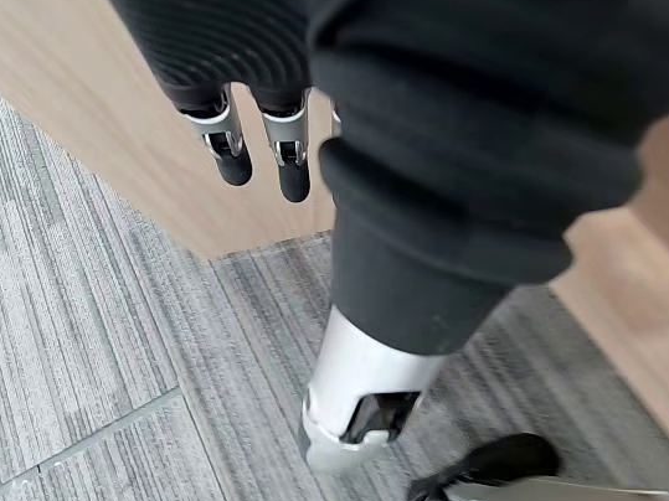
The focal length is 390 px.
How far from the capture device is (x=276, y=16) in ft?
0.259

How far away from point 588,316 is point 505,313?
93mm

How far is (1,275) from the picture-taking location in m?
0.622

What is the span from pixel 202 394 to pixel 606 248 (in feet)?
1.797

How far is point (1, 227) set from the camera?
2.164 ft

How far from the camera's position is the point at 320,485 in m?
0.464

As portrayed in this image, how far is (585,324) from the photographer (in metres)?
0.503

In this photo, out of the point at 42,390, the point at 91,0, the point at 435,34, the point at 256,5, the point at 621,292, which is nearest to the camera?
the point at 435,34

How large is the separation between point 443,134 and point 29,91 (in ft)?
1.028

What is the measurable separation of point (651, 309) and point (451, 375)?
0.232 meters

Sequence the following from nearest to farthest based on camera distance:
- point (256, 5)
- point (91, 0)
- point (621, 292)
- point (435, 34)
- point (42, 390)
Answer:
point (435, 34)
point (256, 5)
point (91, 0)
point (621, 292)
point (42, 390)

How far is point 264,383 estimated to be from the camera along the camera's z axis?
518 millimetres

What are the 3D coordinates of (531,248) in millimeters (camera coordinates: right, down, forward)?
(26, 0, 52)

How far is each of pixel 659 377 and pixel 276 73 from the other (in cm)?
52.5

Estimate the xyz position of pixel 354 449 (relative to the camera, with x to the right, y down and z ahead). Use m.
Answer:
(0.005, 0.052, 0.098)

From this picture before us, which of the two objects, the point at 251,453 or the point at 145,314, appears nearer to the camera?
the point at 251,453

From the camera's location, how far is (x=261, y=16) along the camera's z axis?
0.260ft

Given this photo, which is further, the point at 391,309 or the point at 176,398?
the point at 176,398

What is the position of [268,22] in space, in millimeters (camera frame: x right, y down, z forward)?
(-13, -44, 81)

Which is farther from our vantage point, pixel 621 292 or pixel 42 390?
pixel 42 390

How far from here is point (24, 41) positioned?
23.2cm

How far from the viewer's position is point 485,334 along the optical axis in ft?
1.709

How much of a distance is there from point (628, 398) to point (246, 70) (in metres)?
0.576
